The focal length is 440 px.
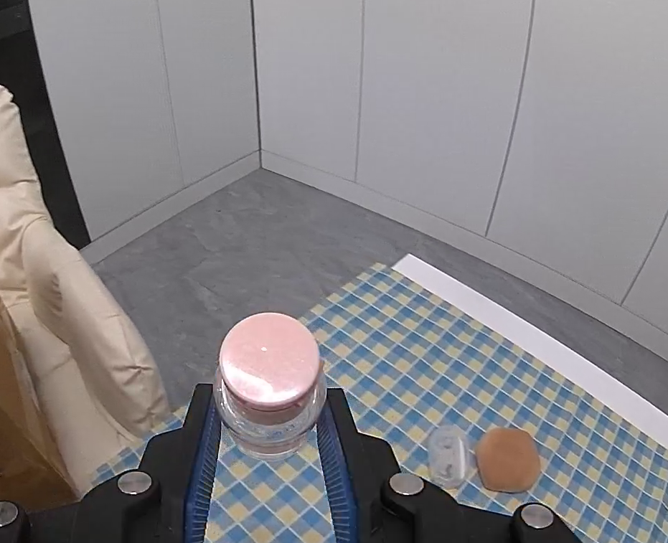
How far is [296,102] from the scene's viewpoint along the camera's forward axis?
143.5cm

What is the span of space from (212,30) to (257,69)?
25.4 cm

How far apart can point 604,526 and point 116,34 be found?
136.4cm

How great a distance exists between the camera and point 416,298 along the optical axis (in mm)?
528

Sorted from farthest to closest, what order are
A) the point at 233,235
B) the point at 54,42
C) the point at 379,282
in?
the point at 233,235
the point at 54,42
the point at 379,282

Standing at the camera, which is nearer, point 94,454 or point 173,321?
point 94,454

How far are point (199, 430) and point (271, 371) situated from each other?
25mm

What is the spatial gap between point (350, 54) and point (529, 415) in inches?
44.89

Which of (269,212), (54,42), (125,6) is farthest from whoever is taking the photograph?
(269,212)

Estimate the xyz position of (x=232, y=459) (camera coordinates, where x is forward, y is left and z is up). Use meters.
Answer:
(0.355, 0.085, -0.165)

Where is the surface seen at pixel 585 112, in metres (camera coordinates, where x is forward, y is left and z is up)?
(0.911, -0.634, 0.387)

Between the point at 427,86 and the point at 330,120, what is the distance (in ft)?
1.24

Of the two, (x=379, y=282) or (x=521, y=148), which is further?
(x=521, y=148)

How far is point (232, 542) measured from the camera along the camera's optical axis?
0.30 m

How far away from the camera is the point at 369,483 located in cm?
8.3

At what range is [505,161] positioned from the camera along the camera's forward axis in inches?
44.18

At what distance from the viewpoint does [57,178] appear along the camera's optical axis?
1.00 meters

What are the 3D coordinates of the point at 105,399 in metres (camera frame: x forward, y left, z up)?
(0.397, 0.232, -0.132)

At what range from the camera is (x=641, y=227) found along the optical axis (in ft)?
3.13

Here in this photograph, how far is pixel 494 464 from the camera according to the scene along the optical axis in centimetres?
35.1

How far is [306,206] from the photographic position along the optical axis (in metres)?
1.50

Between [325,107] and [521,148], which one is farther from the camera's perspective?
[325,107]

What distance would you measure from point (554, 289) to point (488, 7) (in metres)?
0.81
